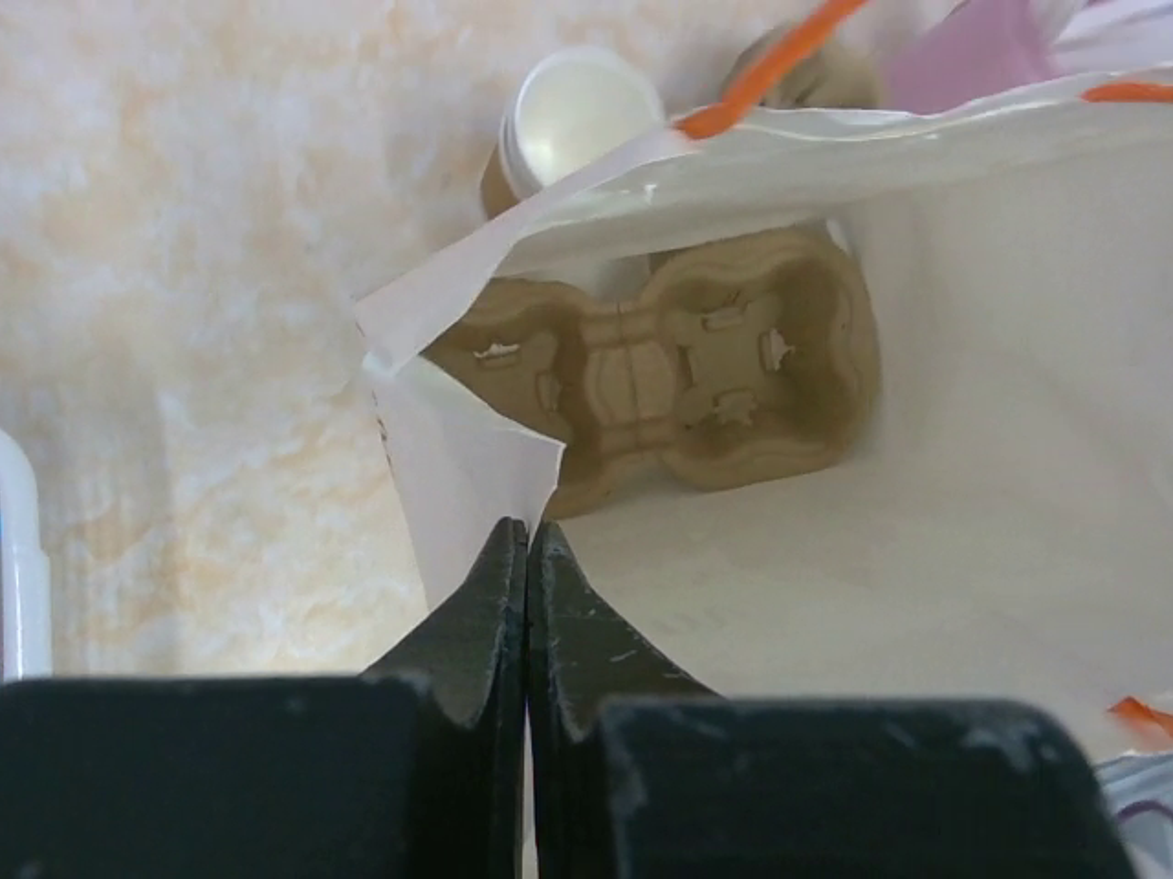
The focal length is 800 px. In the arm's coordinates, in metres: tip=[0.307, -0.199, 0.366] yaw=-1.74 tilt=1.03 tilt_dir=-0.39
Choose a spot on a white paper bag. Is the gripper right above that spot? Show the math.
White paper bag: at (1038, 550)
Where the gripper would land: (331, 540)
Offset right in the picture ≈ 0.162 m
Offset up in the picture ≈ -0.003 m
Picture right, in the arm's axes = (cos(yaw), sin(yaw)) = (cos(-1.74), sin(-1.74)) = (-0.168, -0.986)
Picture up, in the arm's axes = (-sin(yaw), cos(yaw)) = (0.986, -0.168)
Move = offset right × picture right + offset up × picture up = 0.162 × (-0.168, -0.986) + (-0.003) × (0.986, -0.168) = (-0.030, -0.159) m
Goal = tip + move = (0.307, -0.199) + (-0.030, -0.159) = (0.277, -0.358) m
Distance to move = √((-0.030)² + (-0.159)²) = 0.162 m
Lined up (within 0.02 m)? 0.162 ≥ 0.02, so no
